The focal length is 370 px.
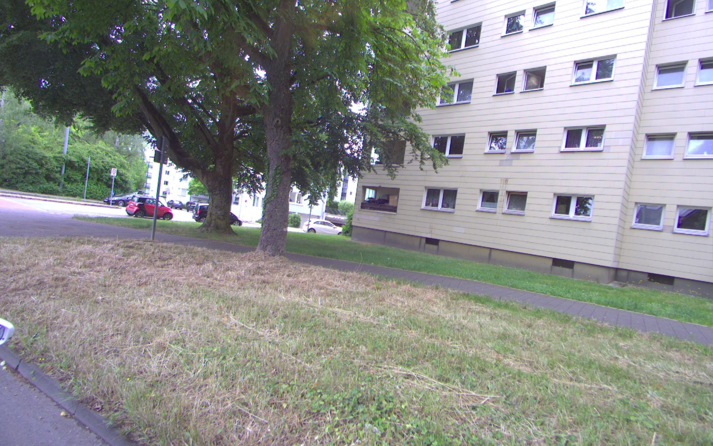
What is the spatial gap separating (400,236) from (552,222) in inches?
302

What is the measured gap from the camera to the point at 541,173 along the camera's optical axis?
610 inches

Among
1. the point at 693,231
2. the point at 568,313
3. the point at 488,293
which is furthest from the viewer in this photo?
the point at 693,231

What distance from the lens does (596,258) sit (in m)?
14.0

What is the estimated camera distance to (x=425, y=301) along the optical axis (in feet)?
19.7

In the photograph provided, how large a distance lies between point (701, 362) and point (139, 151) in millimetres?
52431

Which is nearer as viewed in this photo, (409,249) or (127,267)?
(127,267)

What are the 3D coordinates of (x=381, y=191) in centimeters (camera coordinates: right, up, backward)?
(149, 255, -2354)

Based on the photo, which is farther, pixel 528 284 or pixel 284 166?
pixel 528 284

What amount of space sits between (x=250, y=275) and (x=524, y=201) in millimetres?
13546

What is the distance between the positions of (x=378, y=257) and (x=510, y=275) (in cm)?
476

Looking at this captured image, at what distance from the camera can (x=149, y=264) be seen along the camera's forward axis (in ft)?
21.4

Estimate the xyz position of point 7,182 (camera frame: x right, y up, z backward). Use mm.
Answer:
(-31478, 4340, -32932)

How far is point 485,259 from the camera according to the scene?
55.6 ft

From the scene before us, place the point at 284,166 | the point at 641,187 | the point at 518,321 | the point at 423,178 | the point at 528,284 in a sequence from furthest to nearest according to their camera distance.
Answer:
the point at 423,178 → the point at 641,187 → the point at 528,284 → the point at 284,166 → the point at 518,321

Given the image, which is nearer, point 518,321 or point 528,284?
point 518,321

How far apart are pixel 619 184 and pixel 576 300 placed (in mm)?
7186

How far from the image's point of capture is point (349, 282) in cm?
675

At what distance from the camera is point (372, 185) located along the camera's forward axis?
860 inches

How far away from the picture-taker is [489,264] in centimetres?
1550

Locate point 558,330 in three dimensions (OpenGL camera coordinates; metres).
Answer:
(2.87, -1.34, -5.25)

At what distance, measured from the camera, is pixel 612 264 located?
536 inches

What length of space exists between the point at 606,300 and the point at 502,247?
7.58m
